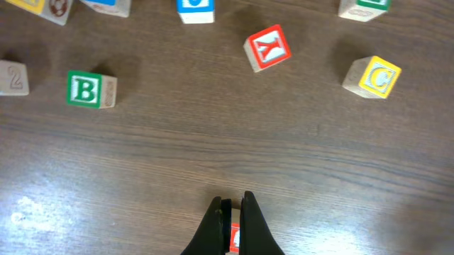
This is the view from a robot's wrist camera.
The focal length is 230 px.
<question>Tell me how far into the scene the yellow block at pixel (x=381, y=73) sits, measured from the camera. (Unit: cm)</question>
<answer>The yellow block at pixel (x=381, y=73) sits about 20.6 centimetres away.</answer>
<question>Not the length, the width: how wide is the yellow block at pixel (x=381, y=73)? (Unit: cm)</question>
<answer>Probably around 3.0 centimetres.</answer>
